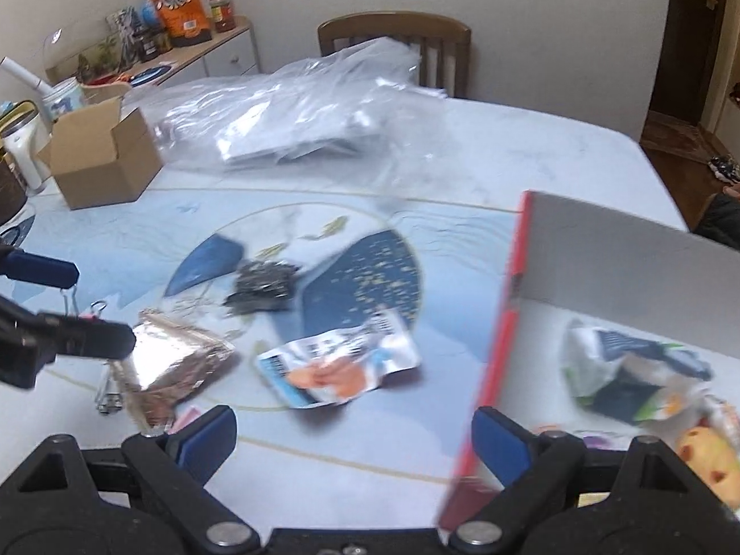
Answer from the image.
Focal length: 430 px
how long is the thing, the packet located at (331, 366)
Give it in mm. 107 millimetres
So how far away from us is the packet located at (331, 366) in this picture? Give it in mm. 308 millimetres
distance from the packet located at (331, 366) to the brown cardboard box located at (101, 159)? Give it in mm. 431 millimetres
